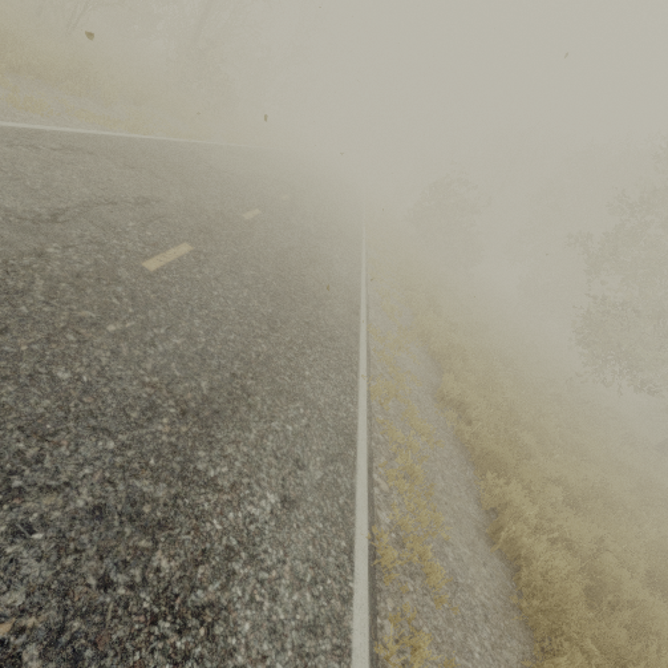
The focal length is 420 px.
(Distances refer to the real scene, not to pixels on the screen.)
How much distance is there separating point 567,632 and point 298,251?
8.41 m

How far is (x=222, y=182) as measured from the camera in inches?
450

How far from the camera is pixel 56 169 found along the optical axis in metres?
6.11

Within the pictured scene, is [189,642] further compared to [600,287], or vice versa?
[600,287]

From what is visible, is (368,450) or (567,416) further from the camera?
(567,416)

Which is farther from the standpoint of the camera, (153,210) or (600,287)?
(600,287)

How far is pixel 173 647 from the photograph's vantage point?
2501mm

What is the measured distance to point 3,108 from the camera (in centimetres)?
721

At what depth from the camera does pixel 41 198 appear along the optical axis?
5.18 meters

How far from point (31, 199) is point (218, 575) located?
4.97 metres

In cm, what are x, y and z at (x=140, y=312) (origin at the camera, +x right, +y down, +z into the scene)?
(-219, -25, 461)

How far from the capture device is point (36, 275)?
13.2 feet

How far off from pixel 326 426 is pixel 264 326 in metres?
1.84

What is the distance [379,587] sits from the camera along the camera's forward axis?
4.12 meters

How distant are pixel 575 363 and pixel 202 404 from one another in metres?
30.8

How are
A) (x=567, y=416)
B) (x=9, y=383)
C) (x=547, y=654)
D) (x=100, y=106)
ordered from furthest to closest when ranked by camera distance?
(x=567, y=416), (x=100, y=106), (x=547, y=654), (x=9, y=383)

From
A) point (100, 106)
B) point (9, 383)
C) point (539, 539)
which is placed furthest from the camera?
point (100, 106)

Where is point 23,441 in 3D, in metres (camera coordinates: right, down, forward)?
(-2.10, 0.72, 2.75)

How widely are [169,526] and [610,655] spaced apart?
17.3 feet

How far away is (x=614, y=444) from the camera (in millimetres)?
15307

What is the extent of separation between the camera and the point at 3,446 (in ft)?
8.67

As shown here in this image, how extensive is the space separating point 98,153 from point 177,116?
10.2 metres

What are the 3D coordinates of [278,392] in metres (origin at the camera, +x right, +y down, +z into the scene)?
(-0.70, 0.70, 5.20)
